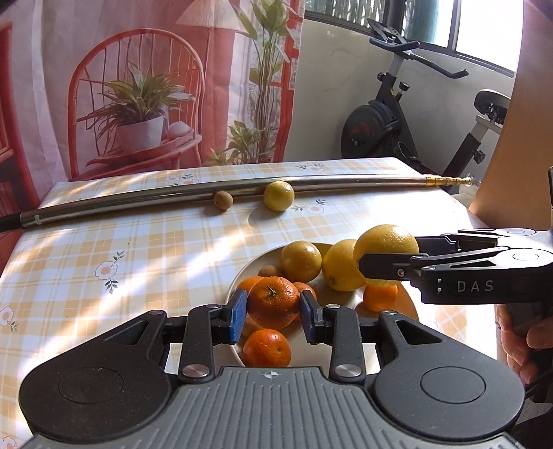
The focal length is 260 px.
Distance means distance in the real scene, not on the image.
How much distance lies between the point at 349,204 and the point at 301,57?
121.7 cm

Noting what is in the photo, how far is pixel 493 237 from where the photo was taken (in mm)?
150

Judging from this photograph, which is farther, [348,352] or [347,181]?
[347,181]

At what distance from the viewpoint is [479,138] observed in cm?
67.9

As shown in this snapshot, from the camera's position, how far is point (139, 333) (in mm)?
81

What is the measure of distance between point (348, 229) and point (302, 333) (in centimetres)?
19.8

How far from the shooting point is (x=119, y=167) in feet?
1.897

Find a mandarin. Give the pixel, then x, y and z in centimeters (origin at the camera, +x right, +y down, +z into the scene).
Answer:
[273,301], at (0.1, 3.9, 14.6)

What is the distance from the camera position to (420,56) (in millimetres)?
1016

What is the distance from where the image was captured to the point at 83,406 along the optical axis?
1.45 inches

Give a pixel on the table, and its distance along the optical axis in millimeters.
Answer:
(138, 242), 313 millimeters

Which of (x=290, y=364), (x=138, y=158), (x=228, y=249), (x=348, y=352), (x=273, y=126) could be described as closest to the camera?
(x=348, y=352)

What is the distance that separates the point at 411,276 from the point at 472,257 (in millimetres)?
43

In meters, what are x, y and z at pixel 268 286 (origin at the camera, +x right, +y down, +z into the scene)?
(-0.002, 0.031, 0.152)

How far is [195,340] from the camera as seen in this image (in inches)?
2.94

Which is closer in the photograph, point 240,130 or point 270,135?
point 240,130

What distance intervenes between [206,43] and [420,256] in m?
0.756

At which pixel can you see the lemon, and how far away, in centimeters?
[278,195], 38.1 centimeters

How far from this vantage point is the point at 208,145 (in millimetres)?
815

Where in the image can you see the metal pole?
(138, 199)

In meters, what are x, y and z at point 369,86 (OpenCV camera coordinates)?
(0.633, -0.951, 1.384)

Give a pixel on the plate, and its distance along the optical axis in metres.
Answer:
(410,304), 0.242 metres
